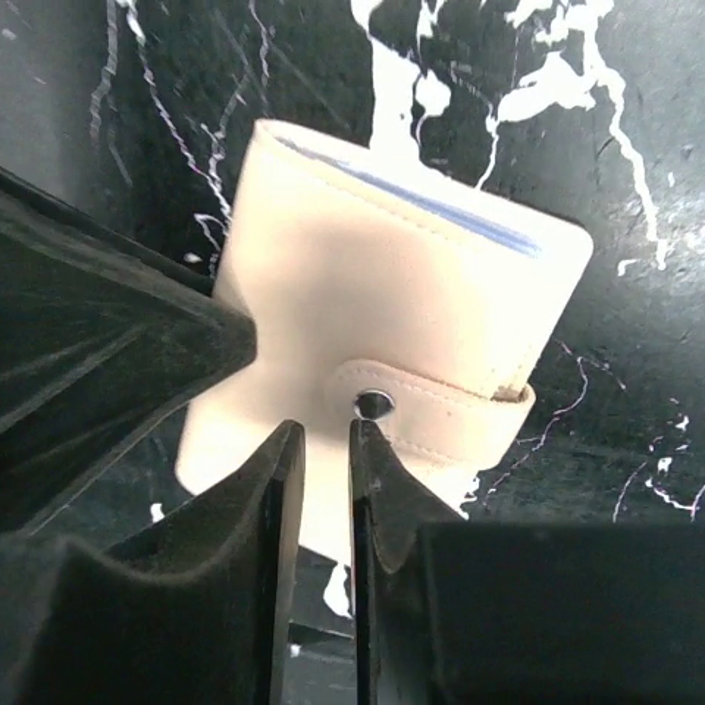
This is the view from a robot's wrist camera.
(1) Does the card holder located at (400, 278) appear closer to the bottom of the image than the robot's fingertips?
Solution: No.
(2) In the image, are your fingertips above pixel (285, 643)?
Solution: Yes.
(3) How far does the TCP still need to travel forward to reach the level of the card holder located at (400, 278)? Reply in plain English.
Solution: Projected onto the approach axis, the distance from the fingertips to the card holder located at (400, 278) comes to 2.2cm.
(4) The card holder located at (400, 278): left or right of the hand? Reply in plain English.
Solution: Compared with the jaws, the card holder located at (400, 278) is off to the right.
